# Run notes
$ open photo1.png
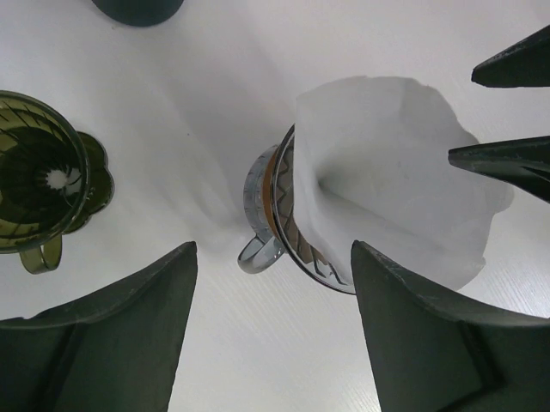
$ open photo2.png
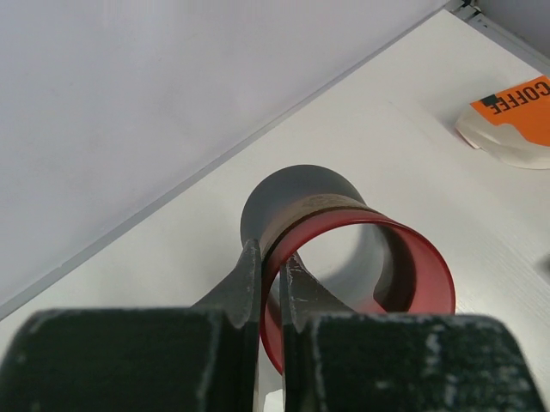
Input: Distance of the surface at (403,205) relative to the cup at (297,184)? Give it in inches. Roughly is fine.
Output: 14
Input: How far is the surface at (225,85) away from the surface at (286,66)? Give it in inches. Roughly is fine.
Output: 4
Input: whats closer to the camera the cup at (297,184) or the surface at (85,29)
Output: cup at (297,184)
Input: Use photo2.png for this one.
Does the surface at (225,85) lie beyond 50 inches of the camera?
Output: No.
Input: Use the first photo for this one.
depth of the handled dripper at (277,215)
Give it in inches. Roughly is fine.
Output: 7
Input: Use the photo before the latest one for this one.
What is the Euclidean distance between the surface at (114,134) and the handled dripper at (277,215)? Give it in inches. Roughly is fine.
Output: 8
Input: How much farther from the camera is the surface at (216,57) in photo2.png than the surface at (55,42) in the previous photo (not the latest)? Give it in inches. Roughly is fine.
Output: 6
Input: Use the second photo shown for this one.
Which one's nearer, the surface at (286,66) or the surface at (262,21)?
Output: surface at (262,21)
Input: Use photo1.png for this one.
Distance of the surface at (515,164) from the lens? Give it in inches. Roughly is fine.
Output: 5
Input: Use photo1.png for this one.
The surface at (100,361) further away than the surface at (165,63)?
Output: No.
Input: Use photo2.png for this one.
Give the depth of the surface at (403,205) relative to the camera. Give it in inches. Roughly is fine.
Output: 20
